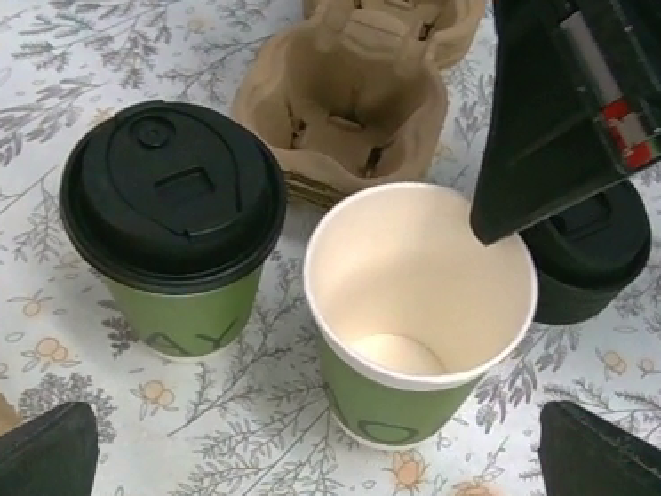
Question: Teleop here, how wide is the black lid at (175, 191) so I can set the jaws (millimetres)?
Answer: 87

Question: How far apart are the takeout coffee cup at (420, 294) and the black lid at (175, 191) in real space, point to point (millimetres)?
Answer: 121

